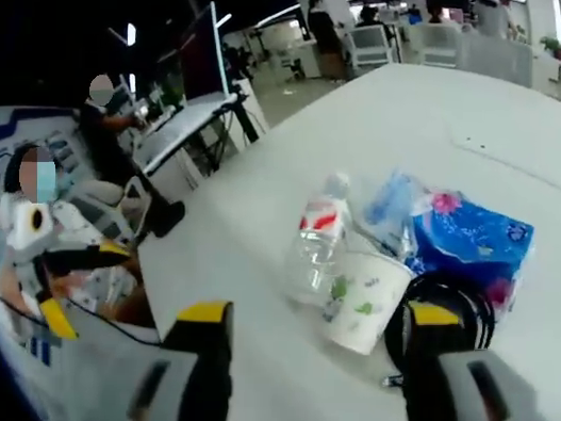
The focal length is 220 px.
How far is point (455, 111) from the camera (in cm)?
42.6
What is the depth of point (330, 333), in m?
0.159
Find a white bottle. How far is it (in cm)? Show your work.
Location: (317, 246)
Endpoints: (299, 232), (343, 243)
Size in the image = sqrt((343 - 299)^2 + (243 - 232)^2) = 45 px
True size: about 4.7 cm
Distance = focal length * true size / size in the image = 220 * 4.7 / 45 = 23.0 cm
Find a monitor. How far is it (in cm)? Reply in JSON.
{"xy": [203, 74], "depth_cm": 43.5}
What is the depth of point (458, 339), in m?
0.066
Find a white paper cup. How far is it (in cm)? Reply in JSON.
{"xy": [369, 287], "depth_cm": 16.7}
